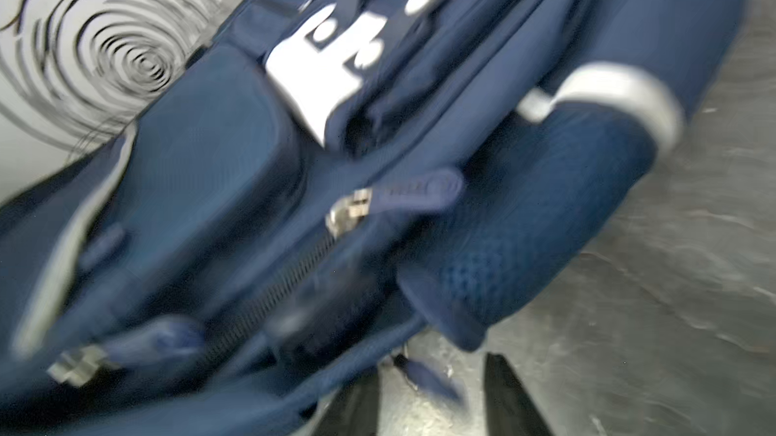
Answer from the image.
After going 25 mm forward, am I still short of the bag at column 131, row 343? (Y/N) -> N.
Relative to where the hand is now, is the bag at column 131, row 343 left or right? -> I'm going with left.
